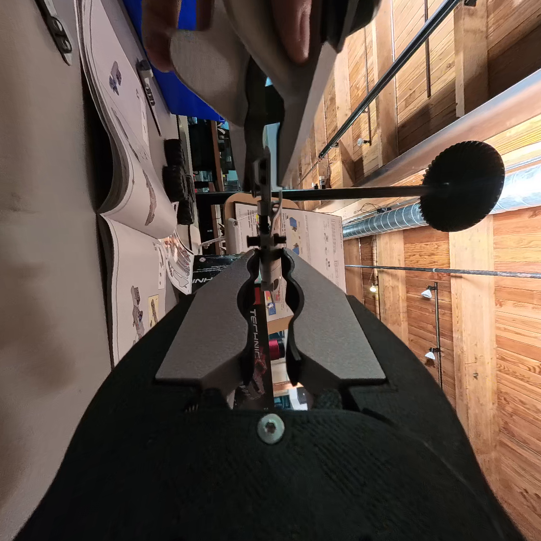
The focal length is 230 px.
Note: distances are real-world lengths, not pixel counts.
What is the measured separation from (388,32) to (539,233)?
139.54 inches

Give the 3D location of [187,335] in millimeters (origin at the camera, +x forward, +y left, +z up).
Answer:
(76, 28, -22)

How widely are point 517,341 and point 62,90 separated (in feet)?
11.045

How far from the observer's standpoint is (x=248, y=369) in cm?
7.6

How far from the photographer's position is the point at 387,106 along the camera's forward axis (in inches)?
134.80

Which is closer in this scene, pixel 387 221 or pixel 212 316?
pixel 212 316

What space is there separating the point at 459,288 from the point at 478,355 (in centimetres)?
74.5

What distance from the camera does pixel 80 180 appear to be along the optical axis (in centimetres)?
14.7

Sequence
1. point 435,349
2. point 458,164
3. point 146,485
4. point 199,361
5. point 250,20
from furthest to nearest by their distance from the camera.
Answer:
point 435,349, point 458,164, point 250,20, point 199,361, point 146,485

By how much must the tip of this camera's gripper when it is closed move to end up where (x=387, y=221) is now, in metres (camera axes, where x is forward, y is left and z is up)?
(2.545, -1.395, 0.567)

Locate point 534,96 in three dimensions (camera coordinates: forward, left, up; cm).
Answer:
(127.9, -149.0, 98.2)

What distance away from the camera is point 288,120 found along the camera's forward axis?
0.378 ft

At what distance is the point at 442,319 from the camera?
2.986 metres

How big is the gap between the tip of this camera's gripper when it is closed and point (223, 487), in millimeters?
124

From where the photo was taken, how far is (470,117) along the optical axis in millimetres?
1428

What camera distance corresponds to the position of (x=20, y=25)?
0.368 feet

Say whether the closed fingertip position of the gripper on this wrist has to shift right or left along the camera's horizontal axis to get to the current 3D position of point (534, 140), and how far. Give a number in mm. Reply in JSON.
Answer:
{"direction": "right", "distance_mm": 1829}

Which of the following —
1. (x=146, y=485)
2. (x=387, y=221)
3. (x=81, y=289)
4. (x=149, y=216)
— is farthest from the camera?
(x=387, y=221)

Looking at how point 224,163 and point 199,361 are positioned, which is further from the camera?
point 224,163

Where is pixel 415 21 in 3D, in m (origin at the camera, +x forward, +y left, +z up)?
(2.957, -1.889, 3.239)

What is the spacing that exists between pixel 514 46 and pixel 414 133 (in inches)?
45.11

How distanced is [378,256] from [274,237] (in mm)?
3900

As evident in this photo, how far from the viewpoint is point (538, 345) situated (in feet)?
6.727

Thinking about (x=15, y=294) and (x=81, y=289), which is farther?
(x=81, y=289)

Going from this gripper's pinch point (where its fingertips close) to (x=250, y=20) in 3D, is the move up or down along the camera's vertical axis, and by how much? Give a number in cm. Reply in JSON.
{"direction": "up", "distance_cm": 8.2}

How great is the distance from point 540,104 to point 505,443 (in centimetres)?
313.8

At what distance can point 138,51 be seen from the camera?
288 millimetres
